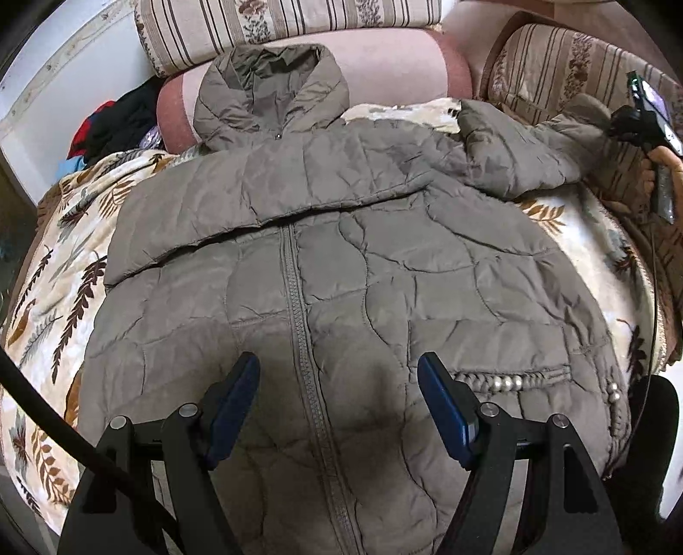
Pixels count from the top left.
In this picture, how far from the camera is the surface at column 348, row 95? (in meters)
0.397 meters
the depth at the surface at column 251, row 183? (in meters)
0.265 meters
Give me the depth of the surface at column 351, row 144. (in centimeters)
30.4 centimeters
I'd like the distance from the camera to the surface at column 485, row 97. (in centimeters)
52.9 centimeters
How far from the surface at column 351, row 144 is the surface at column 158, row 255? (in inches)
10.3 inches
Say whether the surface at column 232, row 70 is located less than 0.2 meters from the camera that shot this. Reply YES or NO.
NO
